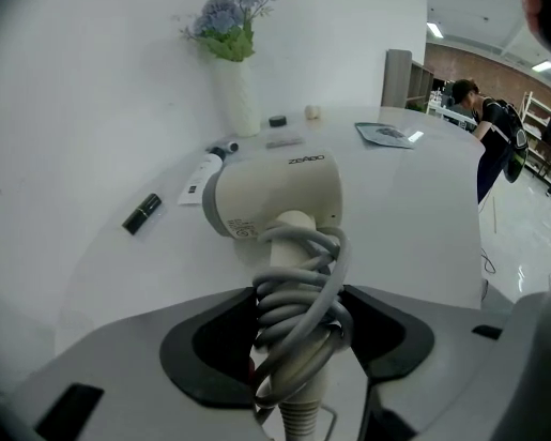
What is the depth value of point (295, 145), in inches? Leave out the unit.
12.2
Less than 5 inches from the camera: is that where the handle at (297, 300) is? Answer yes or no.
yes
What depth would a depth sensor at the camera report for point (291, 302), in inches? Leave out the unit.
3.5
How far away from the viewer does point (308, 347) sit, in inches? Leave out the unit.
3.2
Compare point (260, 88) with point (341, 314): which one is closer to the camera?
point (341, 314)
